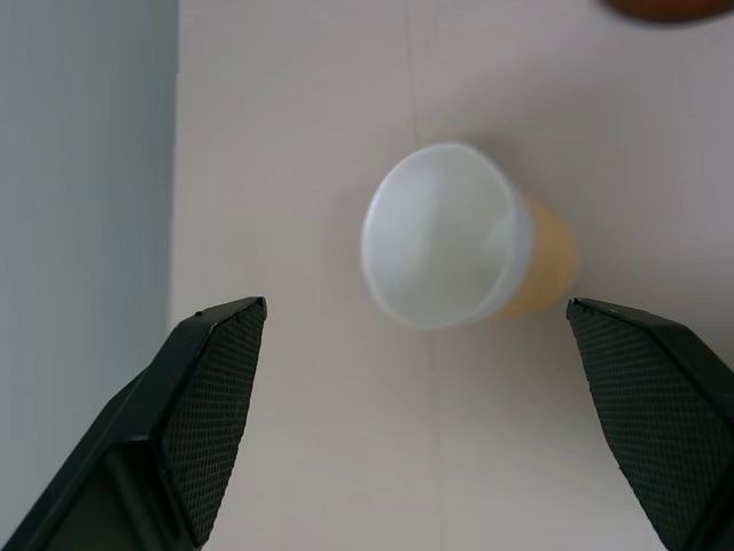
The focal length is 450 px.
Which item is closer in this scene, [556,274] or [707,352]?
[707,352]

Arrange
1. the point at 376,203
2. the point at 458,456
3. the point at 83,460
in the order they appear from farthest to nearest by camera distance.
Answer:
1. the point at 458,456
2. the point at 376,203
3. the point at 83,460

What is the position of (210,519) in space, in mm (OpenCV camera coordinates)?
(-25, 39, 71)

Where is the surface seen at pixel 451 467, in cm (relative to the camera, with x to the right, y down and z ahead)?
(4.9, 11.2, 26.6)

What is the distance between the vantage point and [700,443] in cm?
6.3

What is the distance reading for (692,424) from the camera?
0.065 m

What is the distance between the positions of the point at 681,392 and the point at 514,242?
10.3cm

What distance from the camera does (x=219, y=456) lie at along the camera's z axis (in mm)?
74

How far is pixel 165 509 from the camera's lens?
6.1cm

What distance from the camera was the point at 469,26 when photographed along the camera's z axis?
270 mm

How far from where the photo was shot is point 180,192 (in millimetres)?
547

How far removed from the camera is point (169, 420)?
5.9 centimetres

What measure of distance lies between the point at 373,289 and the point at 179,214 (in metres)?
0.432

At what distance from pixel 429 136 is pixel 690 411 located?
0.816ft

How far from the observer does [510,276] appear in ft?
0.560

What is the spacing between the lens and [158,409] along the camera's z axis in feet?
0.193

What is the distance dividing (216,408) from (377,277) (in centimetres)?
12.7

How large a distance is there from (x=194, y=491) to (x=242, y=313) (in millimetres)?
32

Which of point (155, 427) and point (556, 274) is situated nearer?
point (155, 427)

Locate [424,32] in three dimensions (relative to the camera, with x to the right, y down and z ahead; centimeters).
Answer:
(3.7, -16.1, 29.4)

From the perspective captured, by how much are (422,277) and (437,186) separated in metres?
0.040

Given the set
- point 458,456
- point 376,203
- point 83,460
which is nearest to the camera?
point 83,460

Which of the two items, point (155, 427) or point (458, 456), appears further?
point (458, 456)
